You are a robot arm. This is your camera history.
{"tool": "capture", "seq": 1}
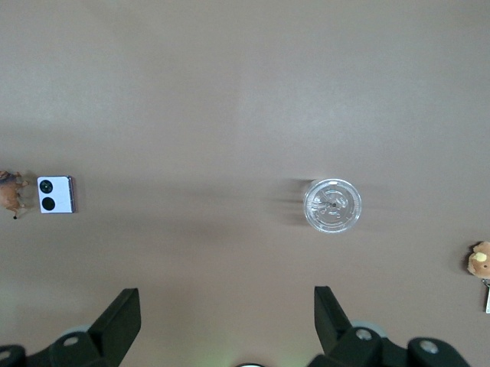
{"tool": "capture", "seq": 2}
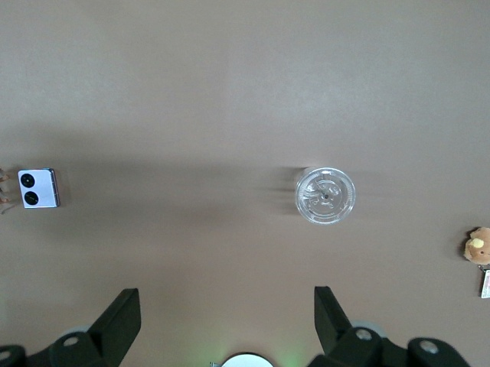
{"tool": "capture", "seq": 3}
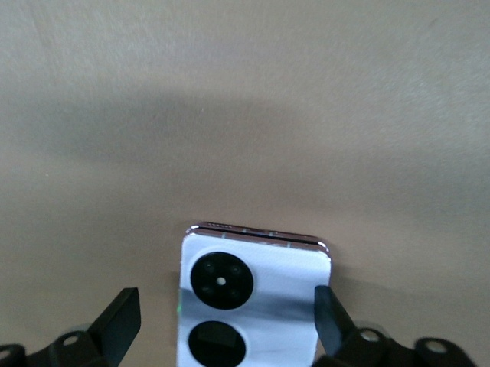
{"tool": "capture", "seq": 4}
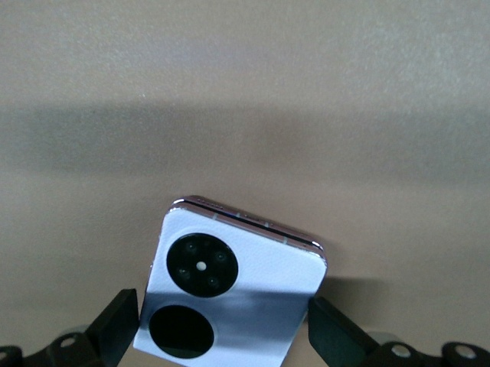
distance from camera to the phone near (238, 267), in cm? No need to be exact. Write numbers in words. Thirteen centimetres.
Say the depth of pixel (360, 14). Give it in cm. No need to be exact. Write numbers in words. Eleven centimetres.
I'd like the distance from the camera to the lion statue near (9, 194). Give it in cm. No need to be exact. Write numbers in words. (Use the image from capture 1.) Sixty-seven centimetres.
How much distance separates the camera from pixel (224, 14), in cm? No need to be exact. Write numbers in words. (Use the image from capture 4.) Twelve centimetres.
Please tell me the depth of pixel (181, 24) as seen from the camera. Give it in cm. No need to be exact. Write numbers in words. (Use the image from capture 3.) Fourteen centimetres.
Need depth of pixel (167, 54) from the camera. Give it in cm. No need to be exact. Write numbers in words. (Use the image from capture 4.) Thirteen centimetres.
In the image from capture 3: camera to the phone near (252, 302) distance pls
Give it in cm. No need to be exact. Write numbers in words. Fourteen centimetres.
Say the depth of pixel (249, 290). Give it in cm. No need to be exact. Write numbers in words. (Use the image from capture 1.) Seventy centimetres.
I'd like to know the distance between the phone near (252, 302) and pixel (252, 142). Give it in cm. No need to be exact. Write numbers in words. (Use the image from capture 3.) Eight centimetres.
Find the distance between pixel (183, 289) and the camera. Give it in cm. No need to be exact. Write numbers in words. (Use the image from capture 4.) Fourteen centimetres.
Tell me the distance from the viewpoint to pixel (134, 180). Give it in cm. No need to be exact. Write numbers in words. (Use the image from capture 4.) Fourteen centimetres.
